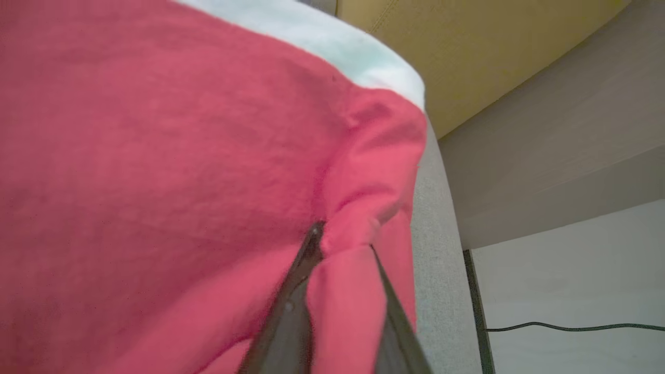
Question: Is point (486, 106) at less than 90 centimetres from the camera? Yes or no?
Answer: Yes.

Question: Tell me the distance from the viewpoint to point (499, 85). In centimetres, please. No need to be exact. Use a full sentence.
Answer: The range from the camera to point (499, 85) is 44 centimetres.

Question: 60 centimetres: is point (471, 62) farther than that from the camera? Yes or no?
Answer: No.

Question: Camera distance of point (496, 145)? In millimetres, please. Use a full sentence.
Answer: The distance from the camera to point (496, 145) is 495 millimetres.

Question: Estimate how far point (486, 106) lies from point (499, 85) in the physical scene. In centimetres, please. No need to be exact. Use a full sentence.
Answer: Taking depth into account, point (499, 85) and point (486, 106) are 5 centimetres apart.

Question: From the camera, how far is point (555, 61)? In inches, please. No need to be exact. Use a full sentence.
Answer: From the viewpoint of this photo, point (555, 61) is 16 inches away.

